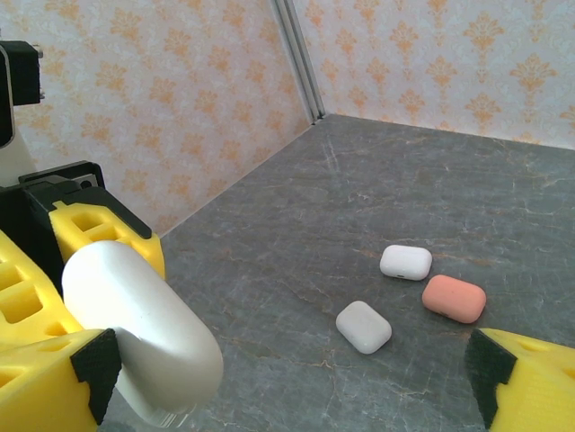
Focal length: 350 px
Are my finger tips less than 60cm off from the coral case @ (454, 298)?
=> Yes
Under 20cm from my fingertips to the small white case @ (406, 262)?
=> No
